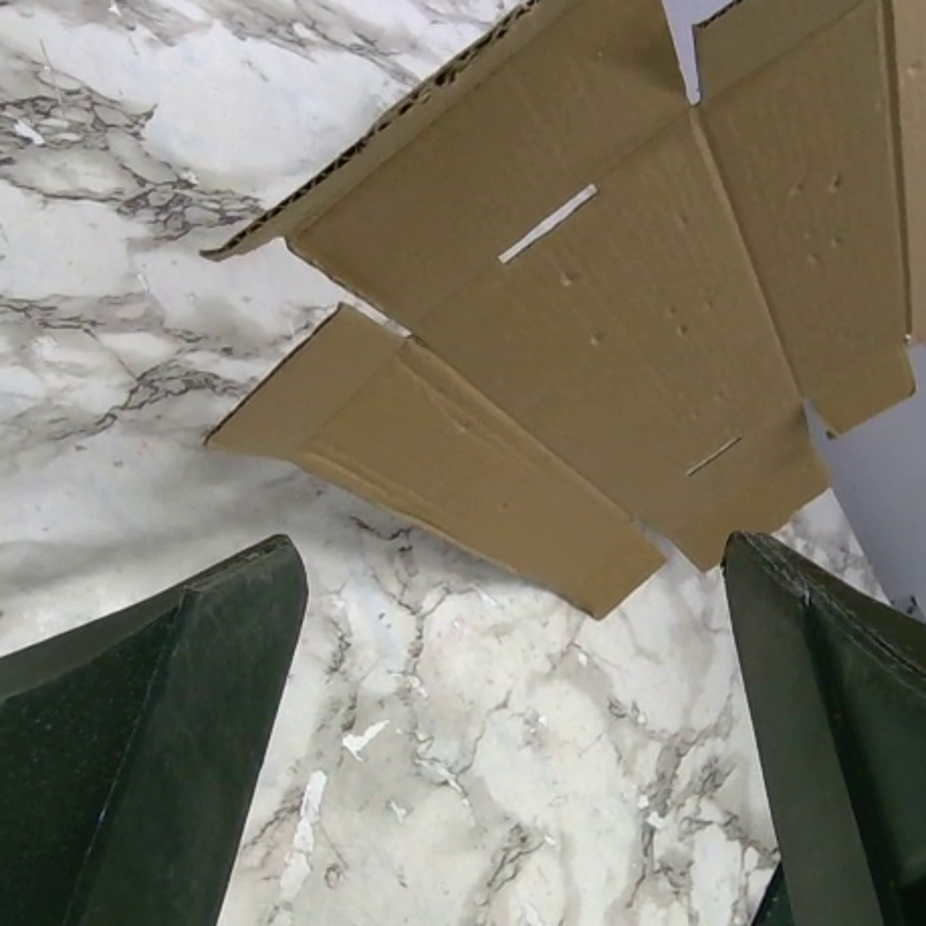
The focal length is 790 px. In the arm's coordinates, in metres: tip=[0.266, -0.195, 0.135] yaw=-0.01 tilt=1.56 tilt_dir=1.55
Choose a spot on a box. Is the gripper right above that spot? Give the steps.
Box: pixel (628, 275)
Where the gripper would land: (184, 721)
Offset right in the picture ≈ 0.029 m
Offset up in the picture ≈ 0.098 m
Picture right, in the arm's axes = (cos(yaw), sin(yaw)) = (cos(-0.01), sin(-0.01)) = (1.000, -0.010)
Picture up, in the arm's axes = (-sin(yaw), cos(yaw)) = (0.010, 1.000)
Move = offset right · picture right + offset up · picture up = 0.029 · (1.000, -0.010) + 0.098 · (0.010, 1.000) = (0.030, 0.098) m
Target = tip + move = (0.266, -0.195) + (0.030, 0.098) = (0.296, -0.097) m
Distance to move = √(0.030² + 0.098²) = 0.102 m
Lined up (within 0.02 m)? 0.102 ≥ 0.02, so no
